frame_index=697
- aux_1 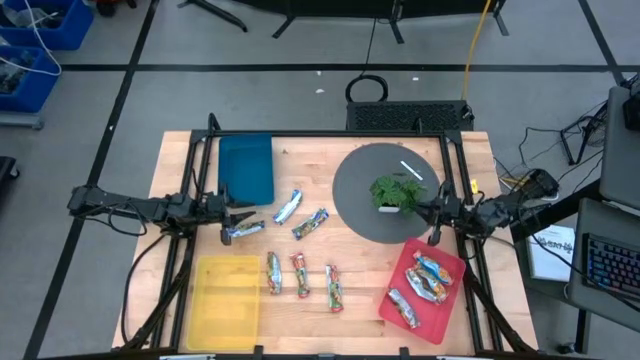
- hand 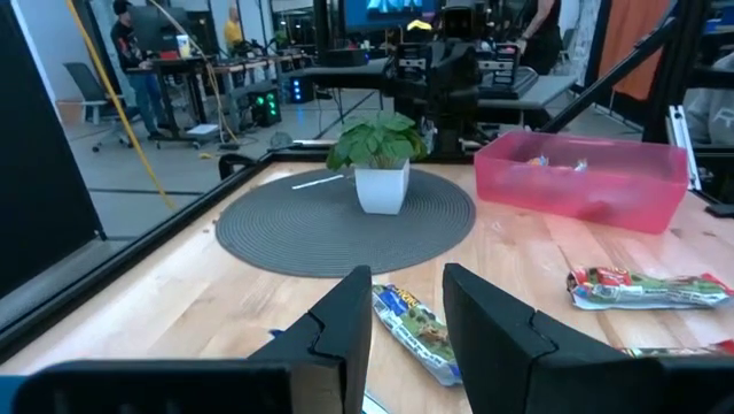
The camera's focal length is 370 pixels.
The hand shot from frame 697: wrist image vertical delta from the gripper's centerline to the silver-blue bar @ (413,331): down: 143mm
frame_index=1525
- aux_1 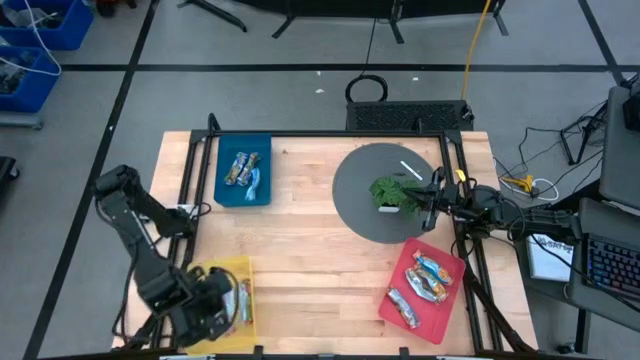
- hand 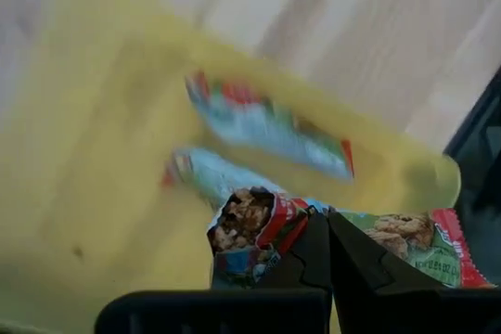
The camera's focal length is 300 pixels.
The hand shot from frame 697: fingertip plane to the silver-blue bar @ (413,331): 158mm
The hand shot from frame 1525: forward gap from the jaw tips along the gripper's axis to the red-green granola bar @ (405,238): 9mm
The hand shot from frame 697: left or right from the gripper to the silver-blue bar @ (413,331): right
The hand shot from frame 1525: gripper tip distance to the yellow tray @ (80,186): 211mm
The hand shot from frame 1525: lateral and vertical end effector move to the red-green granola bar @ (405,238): right: 35mm, then down: 13mm
